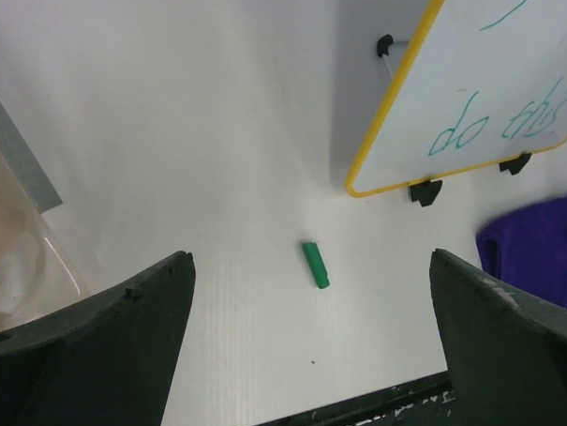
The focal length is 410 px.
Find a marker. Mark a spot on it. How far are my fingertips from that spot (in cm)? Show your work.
Where the fingertips would meet: pixel (310, 258), depth ≈ 14.9 cm
Marker: pixel (310, 249), depth ≈ 34.2 cm
Ahead = object depth − fingertip depth = 34.2 − 14.9 = 19.3 cm
Right of the fingertips ≈ -0.2 cm
Down from the fingertips ≈ 1.6 cm
Straight-line distance = √(ahead² + right² + down²) = √(19.3² + (-0.2)² + 1.6²) = 19.4 cm
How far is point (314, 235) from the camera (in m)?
0.355
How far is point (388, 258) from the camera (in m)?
0.395
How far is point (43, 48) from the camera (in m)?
0.261
